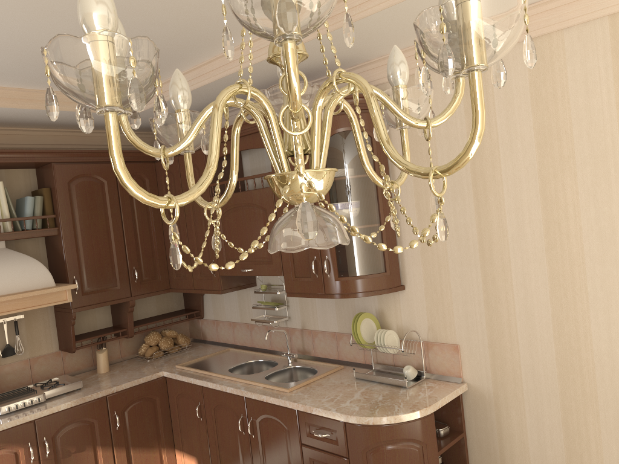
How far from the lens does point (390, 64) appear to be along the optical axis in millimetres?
799

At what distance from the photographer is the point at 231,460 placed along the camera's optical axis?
3060 mm

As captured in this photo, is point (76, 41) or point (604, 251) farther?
point (604, 251)

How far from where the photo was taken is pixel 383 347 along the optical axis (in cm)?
271

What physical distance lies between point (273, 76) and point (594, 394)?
2148 millimetres

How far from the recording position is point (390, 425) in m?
2.33

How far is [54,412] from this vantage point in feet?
9.80

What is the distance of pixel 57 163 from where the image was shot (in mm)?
3361

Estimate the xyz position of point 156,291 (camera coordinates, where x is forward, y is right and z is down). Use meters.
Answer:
(3.80, -1.08, 0.42)

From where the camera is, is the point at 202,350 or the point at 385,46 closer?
the point at 385,46

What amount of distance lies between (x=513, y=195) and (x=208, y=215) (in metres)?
1.89

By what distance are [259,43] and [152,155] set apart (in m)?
2.06

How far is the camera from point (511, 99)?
234 centimetres

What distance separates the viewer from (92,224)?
349 centimetres

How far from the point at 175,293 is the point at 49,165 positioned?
1374 mm

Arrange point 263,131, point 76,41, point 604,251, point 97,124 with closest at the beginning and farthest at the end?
point 76,41 → point 263,131 → point 604,251 → point 97,124

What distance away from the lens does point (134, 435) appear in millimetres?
3302

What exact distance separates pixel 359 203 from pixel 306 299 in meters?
0.89

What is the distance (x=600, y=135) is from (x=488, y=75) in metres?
0.55

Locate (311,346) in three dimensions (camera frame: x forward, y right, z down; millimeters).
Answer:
(3356, 9, 717)

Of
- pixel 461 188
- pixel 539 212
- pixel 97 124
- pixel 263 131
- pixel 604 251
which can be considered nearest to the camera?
pixel 263 131

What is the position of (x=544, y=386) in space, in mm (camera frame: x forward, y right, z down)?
(2371, 1041, 683)
